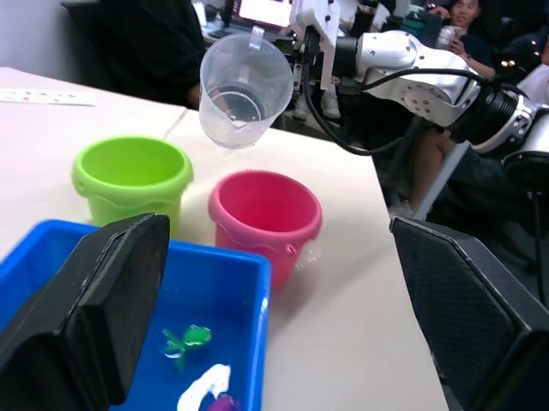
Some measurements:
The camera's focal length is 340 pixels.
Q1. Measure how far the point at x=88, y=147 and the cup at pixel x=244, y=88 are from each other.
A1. roughly 17 centimeters

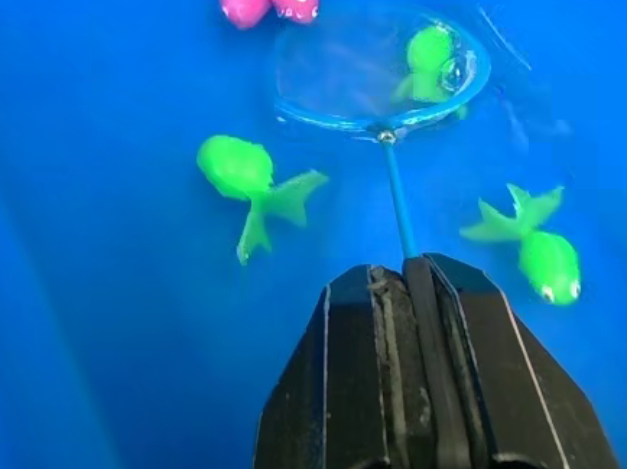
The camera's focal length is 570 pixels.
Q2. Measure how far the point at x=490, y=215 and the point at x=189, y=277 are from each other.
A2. roughly 9 centimeters

